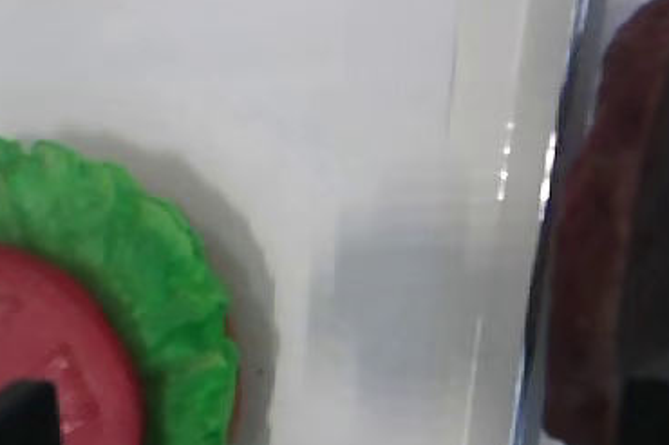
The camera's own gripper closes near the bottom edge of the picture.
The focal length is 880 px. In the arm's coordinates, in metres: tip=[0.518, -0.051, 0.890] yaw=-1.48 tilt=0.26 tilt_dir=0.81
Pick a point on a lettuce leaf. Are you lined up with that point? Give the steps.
Lettuce leaf: pixel (75, 210)
Going straight down, the gripper lands at: (405, 285)
Error right in the picture: about -0.077 m
Error up in the picture: about 0.019 m
Picture right, in the arm's axes = (cos(yaw), sin(yaw)) = (cos(-1.48), sin(-1.48)) = (0.091, -0.996)
Picture up, in the arm's axes = (-sin(yaw), cos(yaw)) = (0.996, 0.091)
Move = error right * picture right + error up * picture up = -0.077 * (0.091, -0.996) + 0.019 * (0.996, 0.091) = (0.012, 0.078) m
Goal = tip + move = (0.518, -0.051) + (0.012, 0.078) = (0.530, 0.027) m
Length of the move = sqrt(0.012^2 + 0.078^2) = 0.079 m
Lined up (within 0.02 m)? 0.079 >= 0.02, so no
